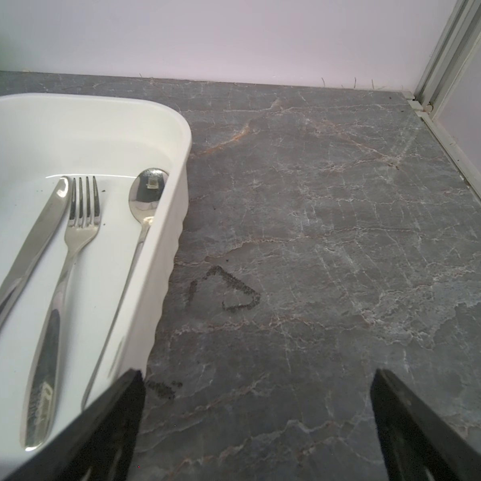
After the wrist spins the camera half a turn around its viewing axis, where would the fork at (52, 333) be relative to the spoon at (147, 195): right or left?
Right

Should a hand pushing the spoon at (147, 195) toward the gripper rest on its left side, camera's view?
Yes

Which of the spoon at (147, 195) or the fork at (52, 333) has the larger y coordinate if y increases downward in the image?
The fork

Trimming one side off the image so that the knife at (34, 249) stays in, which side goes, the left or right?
Right

